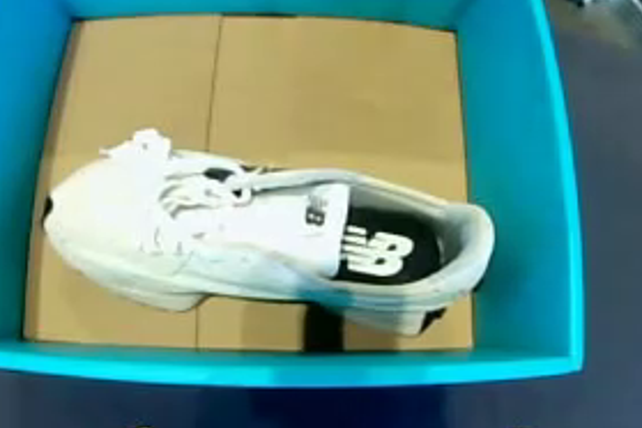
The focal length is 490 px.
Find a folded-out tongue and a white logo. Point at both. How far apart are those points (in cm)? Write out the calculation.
Folded-out tongue: pixel (297, 226), depth ≈ 25.7 cm
White logo: pixel (380, 251), depth ≈ 32.2 cm
Difference across the image ≈ 5.2 cm
Depth difference = 32.2 − 25.7 = 6.5 cm
Straight-line distance = √(difference across the image² + depth difference²) = √(5.2² + 6.5²) = 8.3 cm
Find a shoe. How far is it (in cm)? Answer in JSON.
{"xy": [166, 226], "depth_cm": 26.5}
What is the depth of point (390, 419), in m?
0.354
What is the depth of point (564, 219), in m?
0.248
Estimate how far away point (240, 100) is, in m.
0.369
